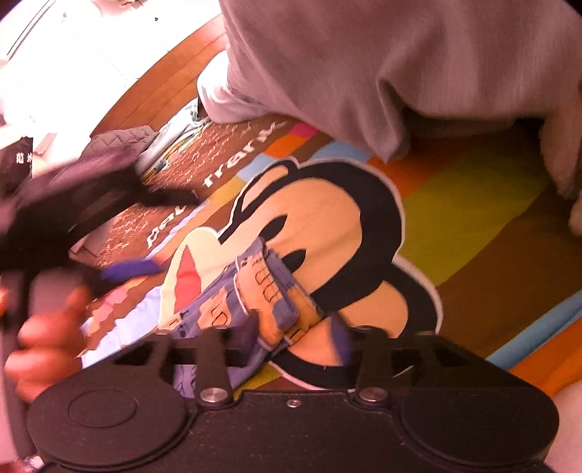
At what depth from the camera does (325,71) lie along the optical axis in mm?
150

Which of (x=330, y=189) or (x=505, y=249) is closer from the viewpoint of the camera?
(x=505, y=249)

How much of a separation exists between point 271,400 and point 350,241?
175mm

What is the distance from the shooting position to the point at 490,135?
0.177 metres

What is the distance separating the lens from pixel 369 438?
0.042 m

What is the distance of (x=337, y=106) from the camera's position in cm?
17.6

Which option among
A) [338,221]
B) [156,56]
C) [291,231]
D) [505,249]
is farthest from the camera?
[156,56]

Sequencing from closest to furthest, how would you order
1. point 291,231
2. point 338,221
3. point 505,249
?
point 505,249 → point 338,221 → point 291,231

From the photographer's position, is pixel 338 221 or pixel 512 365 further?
pixel 338 221

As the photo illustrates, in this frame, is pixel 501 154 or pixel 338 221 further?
pixel 338 221

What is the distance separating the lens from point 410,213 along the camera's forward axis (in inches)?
7.64

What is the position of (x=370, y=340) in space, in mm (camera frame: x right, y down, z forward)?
(25, 31, 86)

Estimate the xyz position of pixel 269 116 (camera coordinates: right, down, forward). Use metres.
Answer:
(-0.060, -0.314, 0.586)

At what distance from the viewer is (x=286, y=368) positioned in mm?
167

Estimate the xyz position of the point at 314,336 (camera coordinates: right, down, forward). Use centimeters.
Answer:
(1.3, 5.8, 17.4)

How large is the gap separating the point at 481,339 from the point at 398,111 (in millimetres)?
138

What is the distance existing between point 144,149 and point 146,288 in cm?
136.9

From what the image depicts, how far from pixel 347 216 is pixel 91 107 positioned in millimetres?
2171

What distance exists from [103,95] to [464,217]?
7.278 ft

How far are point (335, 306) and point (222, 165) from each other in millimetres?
472

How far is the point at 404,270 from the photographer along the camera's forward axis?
17.0cm

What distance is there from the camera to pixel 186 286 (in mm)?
335

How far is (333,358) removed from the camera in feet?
0.512
